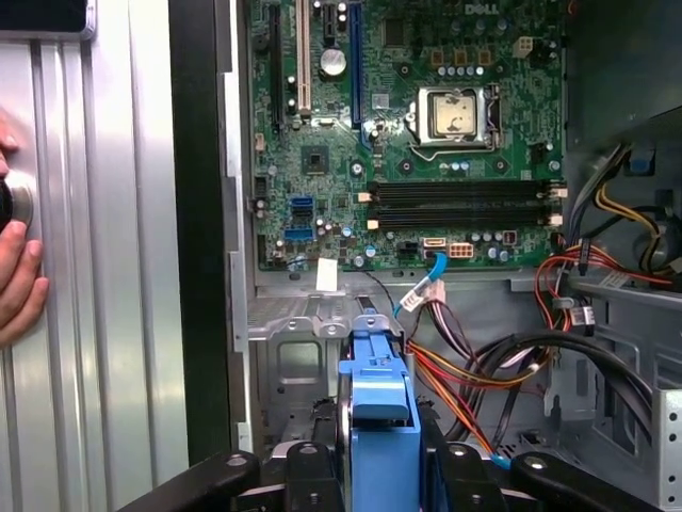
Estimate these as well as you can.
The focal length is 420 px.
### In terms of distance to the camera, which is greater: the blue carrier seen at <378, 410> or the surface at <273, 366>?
surface at <273, 366>

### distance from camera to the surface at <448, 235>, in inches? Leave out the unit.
13.1

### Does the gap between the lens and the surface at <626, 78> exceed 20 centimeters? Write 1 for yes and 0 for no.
1

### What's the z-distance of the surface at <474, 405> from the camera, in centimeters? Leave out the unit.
29.7

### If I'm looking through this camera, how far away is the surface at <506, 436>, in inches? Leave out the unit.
14.1

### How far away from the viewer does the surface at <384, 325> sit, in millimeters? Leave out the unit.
203

